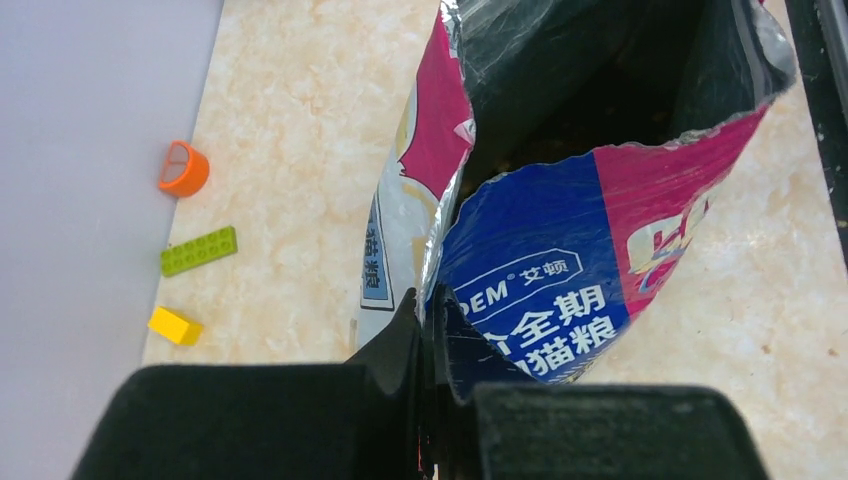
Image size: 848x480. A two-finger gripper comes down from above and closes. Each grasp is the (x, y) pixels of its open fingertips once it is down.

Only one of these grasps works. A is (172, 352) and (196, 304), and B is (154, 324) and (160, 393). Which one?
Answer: A

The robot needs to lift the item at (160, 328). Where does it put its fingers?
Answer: [[180, 294], [188, 361]]

